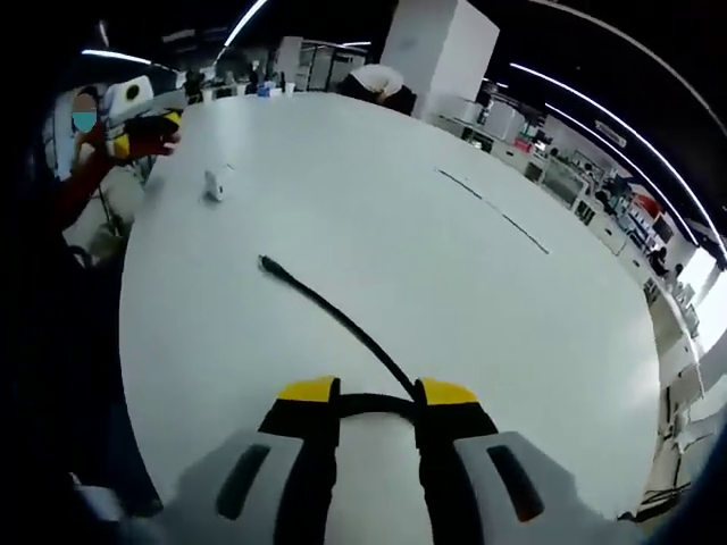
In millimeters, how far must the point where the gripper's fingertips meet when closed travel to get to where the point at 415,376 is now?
40

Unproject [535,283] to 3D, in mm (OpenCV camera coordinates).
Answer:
(221, 7, 281)

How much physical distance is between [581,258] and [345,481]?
61.2 centimetres

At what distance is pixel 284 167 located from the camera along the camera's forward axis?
1.117 ft

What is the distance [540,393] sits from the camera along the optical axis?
16.6 cm

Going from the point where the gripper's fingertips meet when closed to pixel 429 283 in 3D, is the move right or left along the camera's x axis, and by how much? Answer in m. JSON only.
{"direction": "right", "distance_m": 0.041}

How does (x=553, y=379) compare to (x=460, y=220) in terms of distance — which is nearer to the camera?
(x=553, y=379)

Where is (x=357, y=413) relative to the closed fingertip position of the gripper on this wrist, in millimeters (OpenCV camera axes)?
(-23, 30, 7)

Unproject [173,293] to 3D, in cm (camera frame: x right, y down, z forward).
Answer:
(-17.3, 1.3, 15.2)

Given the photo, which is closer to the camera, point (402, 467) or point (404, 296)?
point (402, 467)

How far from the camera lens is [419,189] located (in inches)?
15.10

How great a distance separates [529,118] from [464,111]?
2903mm

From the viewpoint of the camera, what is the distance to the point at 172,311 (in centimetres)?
14.2

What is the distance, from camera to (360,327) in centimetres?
18.0

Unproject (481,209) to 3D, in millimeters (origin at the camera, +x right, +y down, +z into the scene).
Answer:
(191, -125, 396)

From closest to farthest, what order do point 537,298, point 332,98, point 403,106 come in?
point 537,298 < point 332,98 < point 403,106

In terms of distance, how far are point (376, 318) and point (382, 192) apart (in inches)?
8.65

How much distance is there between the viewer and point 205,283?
0.555ft

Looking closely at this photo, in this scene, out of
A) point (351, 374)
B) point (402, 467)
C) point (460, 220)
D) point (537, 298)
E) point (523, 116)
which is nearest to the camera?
point (402, 467)

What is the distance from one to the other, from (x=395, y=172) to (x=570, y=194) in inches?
79.04

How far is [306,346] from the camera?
0.520 feet

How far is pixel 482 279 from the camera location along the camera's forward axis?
255 mm

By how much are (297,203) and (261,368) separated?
0.20 meters

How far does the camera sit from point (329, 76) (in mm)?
4843

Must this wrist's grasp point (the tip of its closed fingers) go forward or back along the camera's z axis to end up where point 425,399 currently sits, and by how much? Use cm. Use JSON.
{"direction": "back", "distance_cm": 4.2}

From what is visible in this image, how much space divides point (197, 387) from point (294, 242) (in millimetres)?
160
